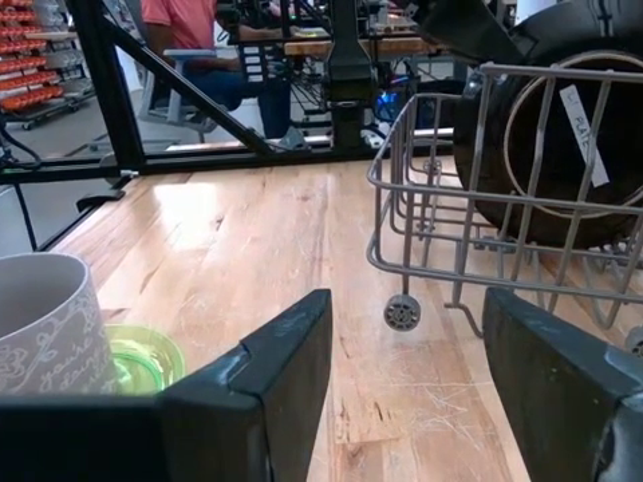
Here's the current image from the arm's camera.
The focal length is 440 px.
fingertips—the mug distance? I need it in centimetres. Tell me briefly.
That's about 21.3 cm.
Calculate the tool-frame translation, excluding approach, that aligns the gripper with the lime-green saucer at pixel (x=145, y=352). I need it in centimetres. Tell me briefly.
You'd move 17.9 cm left and 14.1 cm down.
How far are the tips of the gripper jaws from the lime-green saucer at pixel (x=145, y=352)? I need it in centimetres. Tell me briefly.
Something like 29.3 cm.
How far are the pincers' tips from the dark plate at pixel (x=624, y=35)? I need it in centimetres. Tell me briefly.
roughly 30.3 cm
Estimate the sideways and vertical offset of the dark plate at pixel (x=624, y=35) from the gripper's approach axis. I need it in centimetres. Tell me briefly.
You'd move 17.0 cm right and 8.4 cm up.
